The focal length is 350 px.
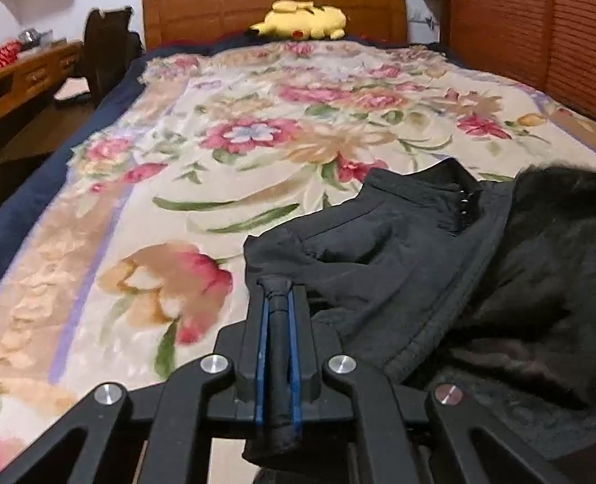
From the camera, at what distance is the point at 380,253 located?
1.201 ft

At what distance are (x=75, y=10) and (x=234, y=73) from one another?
1.257 meters

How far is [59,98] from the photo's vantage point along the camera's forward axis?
114.2 cm

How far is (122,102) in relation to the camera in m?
0.948

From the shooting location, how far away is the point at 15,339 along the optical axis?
271 mm

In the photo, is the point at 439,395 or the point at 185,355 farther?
the point at 185,355

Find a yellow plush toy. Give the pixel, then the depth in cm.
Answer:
(303, 20), 138.8 cm

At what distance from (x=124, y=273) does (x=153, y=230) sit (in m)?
0.083

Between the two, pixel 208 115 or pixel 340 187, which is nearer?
pixel 340 187

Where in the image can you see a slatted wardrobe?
[581, 3]

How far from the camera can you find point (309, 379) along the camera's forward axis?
0.244 ft

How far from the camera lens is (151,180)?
1.755 feet

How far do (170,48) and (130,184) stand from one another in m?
1.234

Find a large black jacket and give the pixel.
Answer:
[480, 272]

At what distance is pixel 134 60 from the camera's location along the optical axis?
4.311ft

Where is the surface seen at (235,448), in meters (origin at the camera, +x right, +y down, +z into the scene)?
(-0.043, 0.150, 0.215)

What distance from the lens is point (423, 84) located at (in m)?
0.994

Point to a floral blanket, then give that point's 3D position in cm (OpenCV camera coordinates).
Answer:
(227,149), at (-13.0, -17.1, 61.7)

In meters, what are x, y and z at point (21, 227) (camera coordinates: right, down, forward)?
(-0.444, -0.011, 0.426)

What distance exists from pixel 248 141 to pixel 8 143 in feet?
3.683

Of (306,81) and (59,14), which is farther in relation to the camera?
(59,14)
